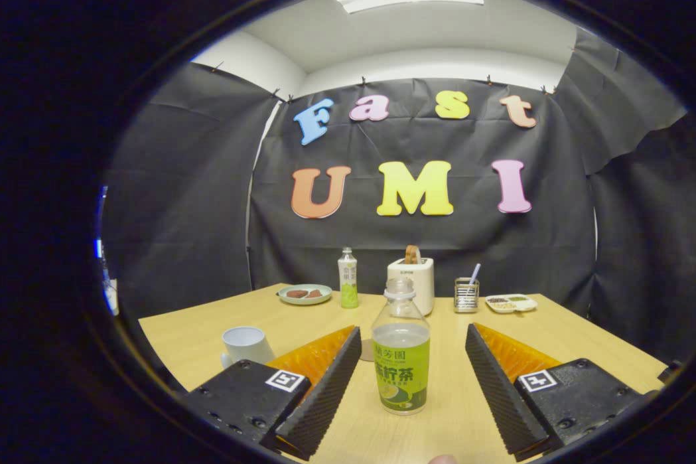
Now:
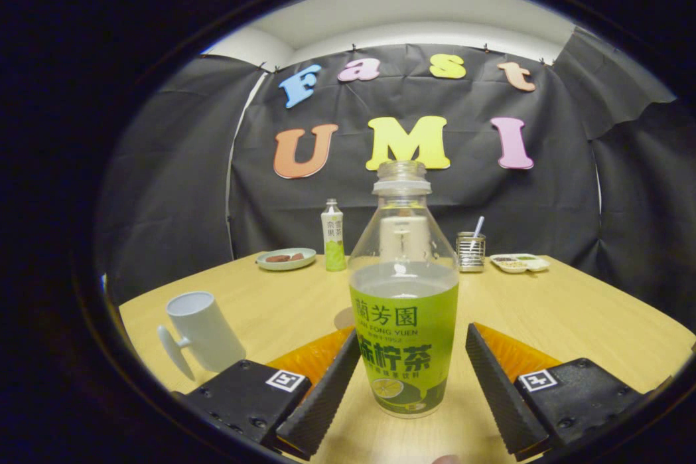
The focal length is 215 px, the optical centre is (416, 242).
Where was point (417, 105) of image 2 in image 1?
[424, 149]
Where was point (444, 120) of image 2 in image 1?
[448, 165]
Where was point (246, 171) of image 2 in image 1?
[265, 206]
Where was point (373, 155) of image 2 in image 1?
[384, 201]
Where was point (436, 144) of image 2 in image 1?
[441, 190]
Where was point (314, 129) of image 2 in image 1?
[328, 170]
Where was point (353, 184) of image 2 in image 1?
[364, 227]
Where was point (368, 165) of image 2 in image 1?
[379, 210]
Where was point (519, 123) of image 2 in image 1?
[519, 164]
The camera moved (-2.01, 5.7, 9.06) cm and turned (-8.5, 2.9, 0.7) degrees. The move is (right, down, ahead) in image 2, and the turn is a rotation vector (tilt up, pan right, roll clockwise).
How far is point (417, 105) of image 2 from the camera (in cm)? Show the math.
In image 1: (424, 149)
Lens distortion: too large to triangulate
Estimated depth: about 74.3 cm
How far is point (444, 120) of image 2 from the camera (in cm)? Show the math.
In image 1: (448, 165)
Lens distortion: too large to triangulate
Estimated depth: about 74.6 cm
